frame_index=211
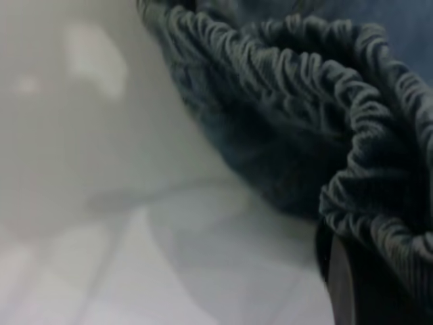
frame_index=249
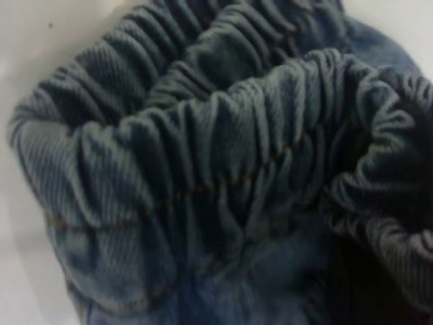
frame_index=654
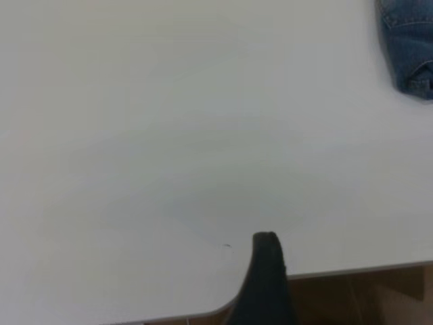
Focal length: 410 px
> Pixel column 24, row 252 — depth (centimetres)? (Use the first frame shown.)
It's 18.1 centimeters away.
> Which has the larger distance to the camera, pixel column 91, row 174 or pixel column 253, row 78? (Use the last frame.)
Pixel column 253, row 78 is the farther one.
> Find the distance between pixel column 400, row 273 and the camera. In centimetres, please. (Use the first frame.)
It's 10.4 centimeters away.
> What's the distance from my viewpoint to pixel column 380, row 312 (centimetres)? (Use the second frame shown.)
8.9 centimeters.
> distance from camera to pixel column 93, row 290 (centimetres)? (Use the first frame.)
19.7 centimeters or so.
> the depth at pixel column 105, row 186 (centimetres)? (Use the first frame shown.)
19.4 centimeters, roughly.
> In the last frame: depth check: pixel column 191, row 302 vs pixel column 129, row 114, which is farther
That would be pixel column 129, row 114.
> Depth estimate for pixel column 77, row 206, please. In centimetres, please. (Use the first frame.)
Roughly 18.9 centimeters from the viewpoint.
